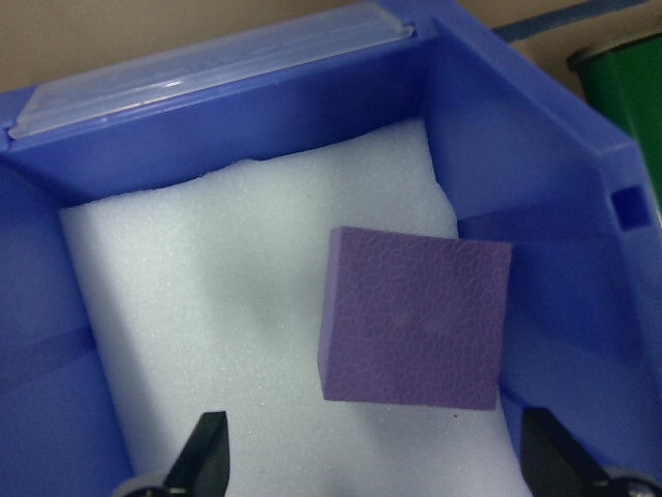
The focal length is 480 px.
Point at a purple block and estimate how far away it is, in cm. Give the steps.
Pixel: (414, 320)
Endpoints: (404, 404), (421, 236)
Apparent size = √((421 − 404)² + (404 − 236)²) = 169 px
True size ≈ 5.8 cm
Depth = focal length × true size / apparent size = 480 × 5.8 / 169 = 16.5 cm
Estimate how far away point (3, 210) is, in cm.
17.8
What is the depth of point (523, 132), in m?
0.147
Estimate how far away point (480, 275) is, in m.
0.165
